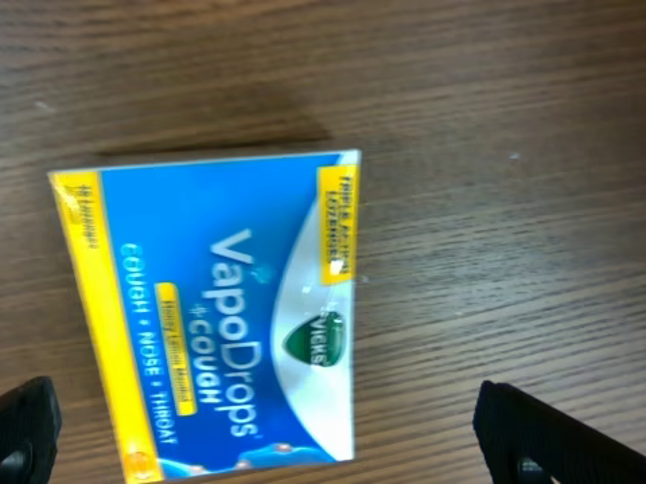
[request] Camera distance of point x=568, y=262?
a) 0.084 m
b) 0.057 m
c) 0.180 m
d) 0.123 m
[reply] c) 0.180 m
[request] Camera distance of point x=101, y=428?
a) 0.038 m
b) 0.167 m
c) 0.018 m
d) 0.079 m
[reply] b) 0.167 m
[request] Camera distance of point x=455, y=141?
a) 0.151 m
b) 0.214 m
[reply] a) 0.151 m
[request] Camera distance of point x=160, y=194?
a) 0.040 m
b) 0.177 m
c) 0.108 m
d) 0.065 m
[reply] c) 0.108 m
